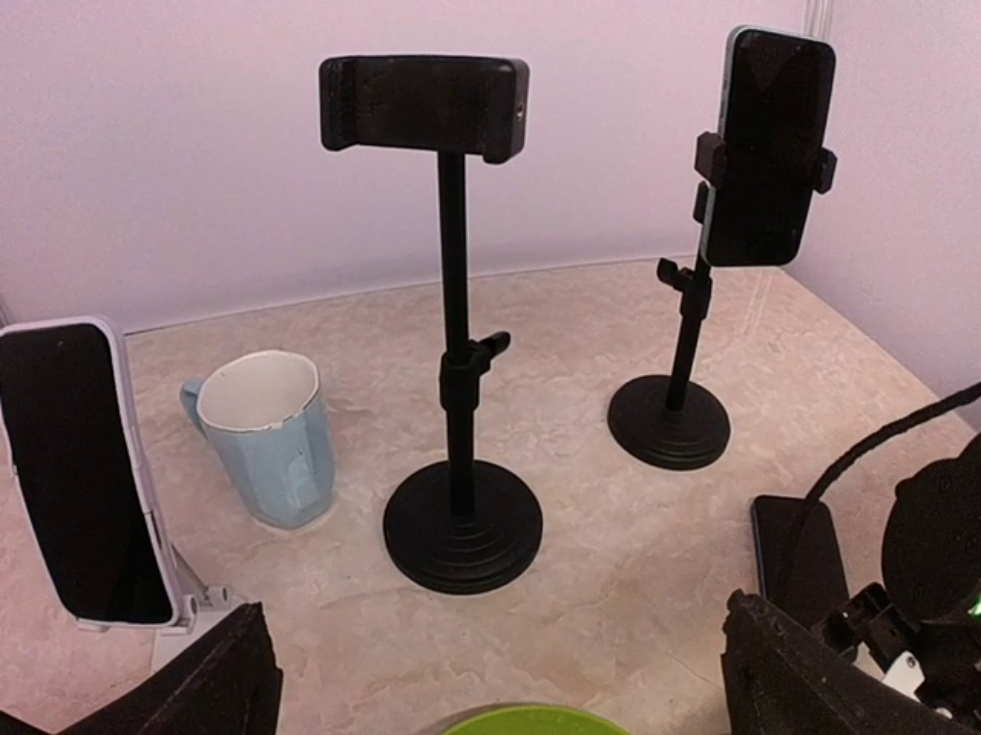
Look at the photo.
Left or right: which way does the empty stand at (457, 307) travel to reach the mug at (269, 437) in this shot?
left
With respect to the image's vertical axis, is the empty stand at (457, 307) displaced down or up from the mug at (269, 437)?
up
